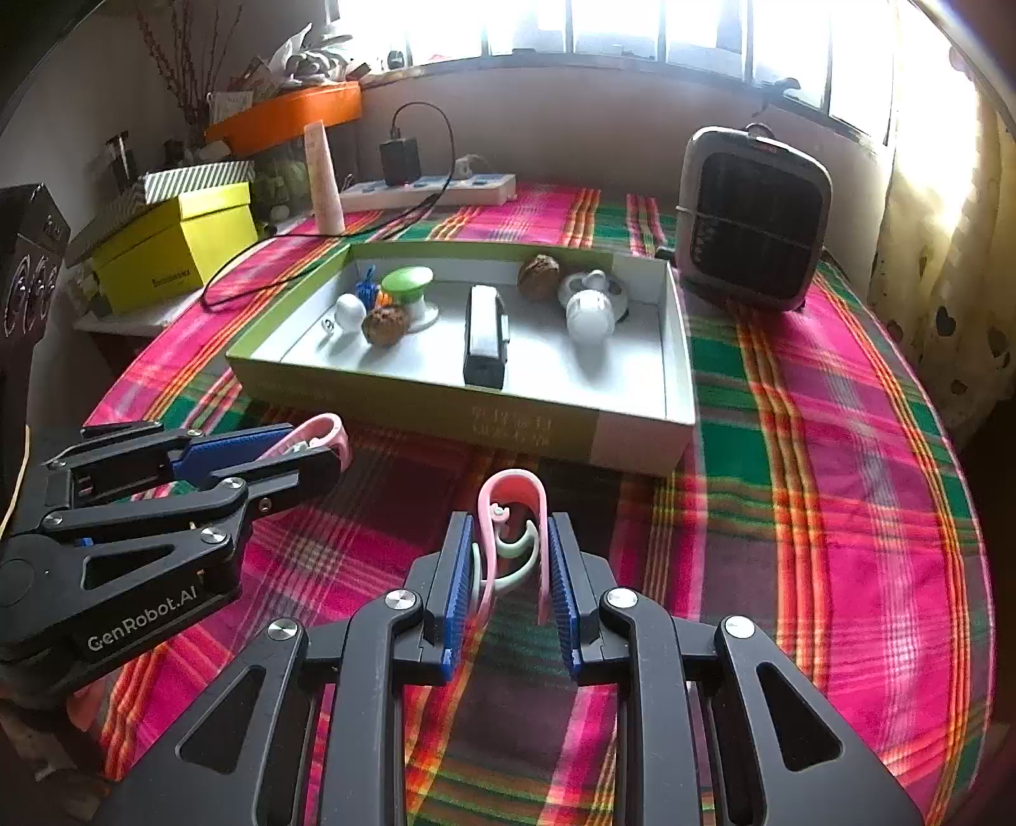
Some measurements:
The image puts the yellow box at a depth of 323 millimeters.
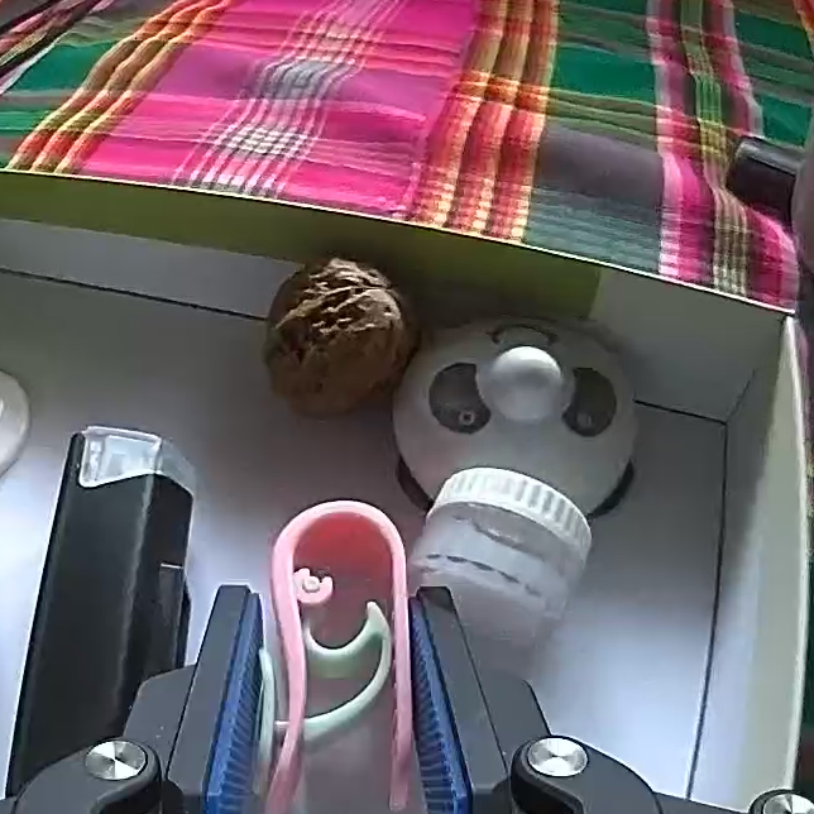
The image puts the walnut at a depth of 135 millimeters.
